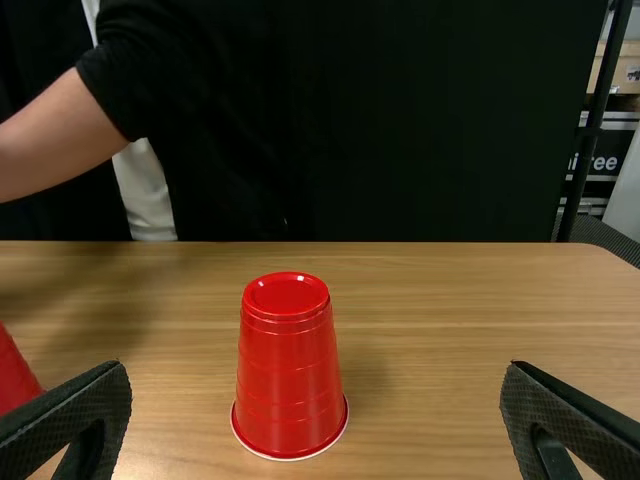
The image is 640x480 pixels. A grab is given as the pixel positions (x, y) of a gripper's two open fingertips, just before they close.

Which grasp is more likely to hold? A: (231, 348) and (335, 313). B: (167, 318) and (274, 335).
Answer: A

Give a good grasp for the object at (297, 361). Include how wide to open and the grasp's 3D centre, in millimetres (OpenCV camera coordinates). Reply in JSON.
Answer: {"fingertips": [[225, 340], [349, 333]], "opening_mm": 89, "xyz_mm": [-18, 69, 280]}

